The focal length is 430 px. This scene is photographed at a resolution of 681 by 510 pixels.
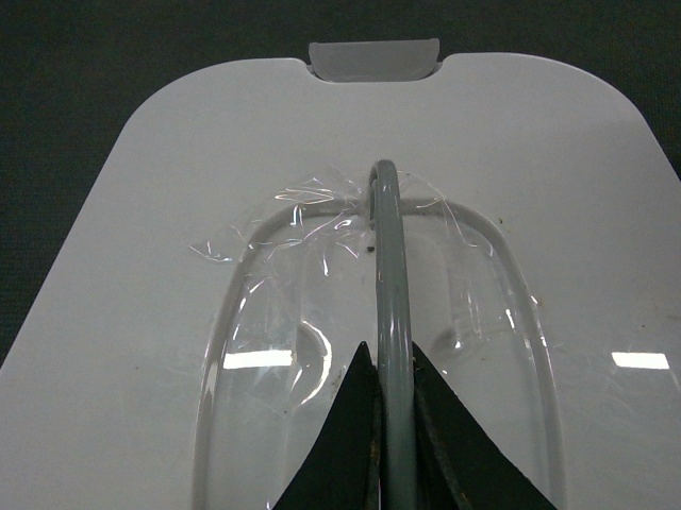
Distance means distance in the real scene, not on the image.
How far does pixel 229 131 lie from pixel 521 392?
0.156 meters

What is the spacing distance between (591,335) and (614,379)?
1.5 centimetres

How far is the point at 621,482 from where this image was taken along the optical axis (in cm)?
11.8

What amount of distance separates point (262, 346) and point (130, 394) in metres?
0.041

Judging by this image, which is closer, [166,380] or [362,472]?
[362,472]

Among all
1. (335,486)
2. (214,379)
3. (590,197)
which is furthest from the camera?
(590,197)

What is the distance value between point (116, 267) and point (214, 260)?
0.113 feet

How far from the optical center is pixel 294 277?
0.143m

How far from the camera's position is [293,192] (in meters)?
0.162

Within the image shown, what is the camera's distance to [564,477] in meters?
0.106

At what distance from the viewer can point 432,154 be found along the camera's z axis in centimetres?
17.5

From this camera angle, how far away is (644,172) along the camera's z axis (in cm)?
16.3

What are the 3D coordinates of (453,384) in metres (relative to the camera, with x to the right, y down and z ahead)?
(0.032, 0.037, 0.134)

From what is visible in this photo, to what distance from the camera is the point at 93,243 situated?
0.155 meters

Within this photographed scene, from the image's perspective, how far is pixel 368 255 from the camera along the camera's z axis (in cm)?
14.7

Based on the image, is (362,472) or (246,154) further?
(246,154)

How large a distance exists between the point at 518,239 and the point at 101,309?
141 millimetres

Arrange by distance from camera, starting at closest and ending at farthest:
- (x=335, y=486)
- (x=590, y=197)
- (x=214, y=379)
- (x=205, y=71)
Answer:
(x=335, y=486)
(x=214, y=379)
(x=590, y=197)
(x=205, y=71)

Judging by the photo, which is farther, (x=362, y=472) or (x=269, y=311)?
(x=269, y=311)

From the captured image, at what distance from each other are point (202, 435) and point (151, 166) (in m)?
0.114

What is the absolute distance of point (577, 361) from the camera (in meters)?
0.121

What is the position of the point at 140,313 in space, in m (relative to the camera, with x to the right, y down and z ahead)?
(-0.069, 0.016, 0.141)

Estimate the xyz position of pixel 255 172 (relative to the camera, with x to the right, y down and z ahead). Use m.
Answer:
(-0.038, -0.038, 0.174)
